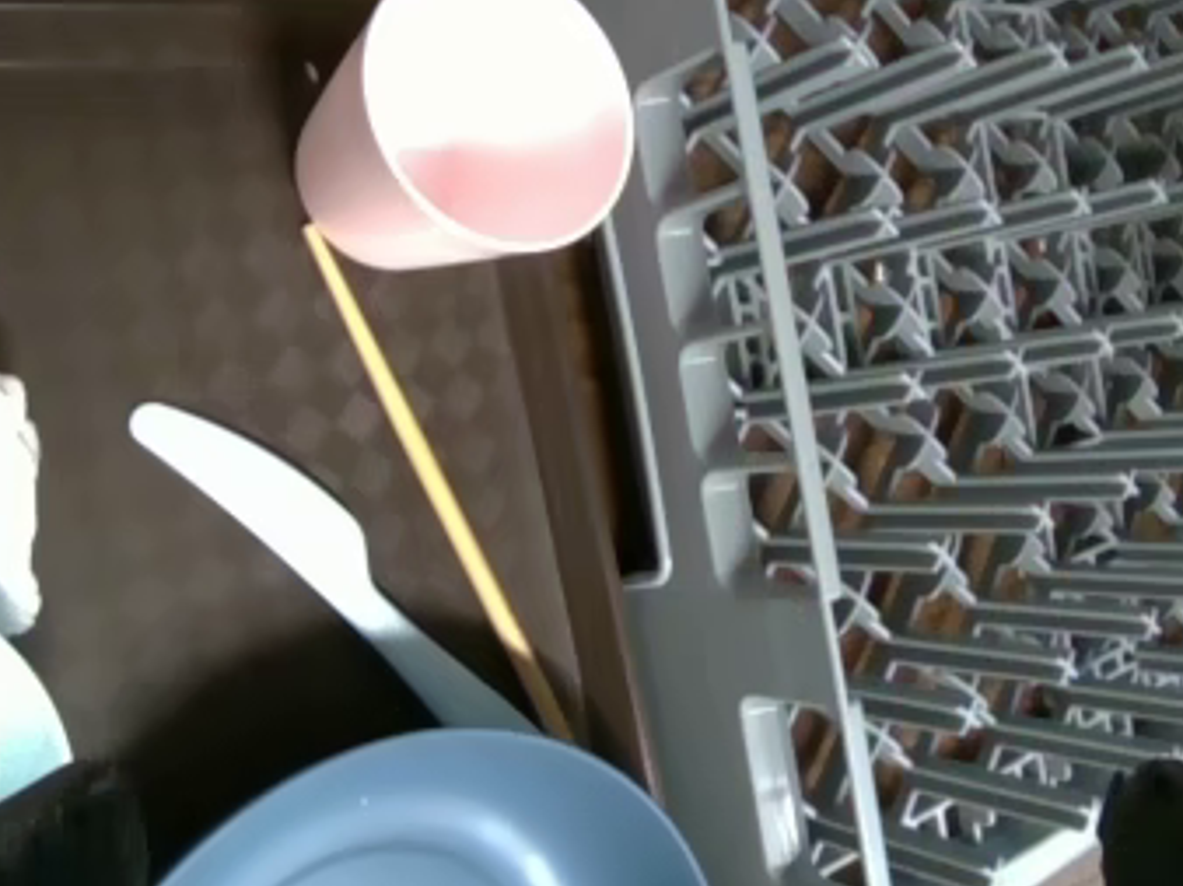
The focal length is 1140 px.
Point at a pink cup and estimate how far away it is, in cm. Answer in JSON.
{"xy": [463, 148], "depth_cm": 33.2}
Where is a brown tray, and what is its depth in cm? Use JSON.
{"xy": [113, 113], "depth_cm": 30.8}
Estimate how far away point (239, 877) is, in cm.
29.7
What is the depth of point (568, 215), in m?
0.297
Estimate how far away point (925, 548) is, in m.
0.395
